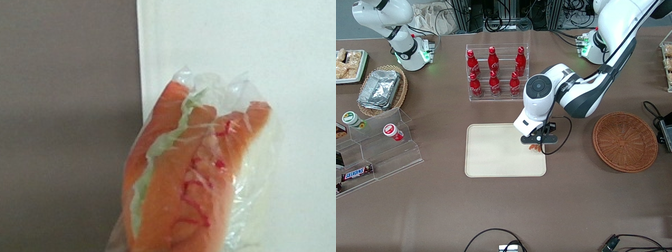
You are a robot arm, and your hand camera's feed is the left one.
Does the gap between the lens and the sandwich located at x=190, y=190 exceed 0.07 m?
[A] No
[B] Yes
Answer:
[B] Yes
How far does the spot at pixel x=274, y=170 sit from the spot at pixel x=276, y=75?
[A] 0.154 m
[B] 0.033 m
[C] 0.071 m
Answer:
[C] 0.071 m
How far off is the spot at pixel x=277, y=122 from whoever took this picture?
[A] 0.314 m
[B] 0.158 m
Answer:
[A] 0.314 m
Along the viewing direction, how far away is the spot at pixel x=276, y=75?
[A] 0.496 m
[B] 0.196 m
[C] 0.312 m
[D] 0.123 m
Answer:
[C] 0.312 m
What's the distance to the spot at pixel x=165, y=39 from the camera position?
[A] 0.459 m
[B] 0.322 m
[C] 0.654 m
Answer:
[B] 0.322 m
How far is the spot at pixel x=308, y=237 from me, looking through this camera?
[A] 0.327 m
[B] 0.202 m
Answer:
[A] 0.327 m
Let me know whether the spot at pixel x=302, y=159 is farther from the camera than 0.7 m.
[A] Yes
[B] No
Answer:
[B] No
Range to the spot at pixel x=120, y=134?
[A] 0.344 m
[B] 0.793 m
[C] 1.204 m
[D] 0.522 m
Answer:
[A] 0.344 m
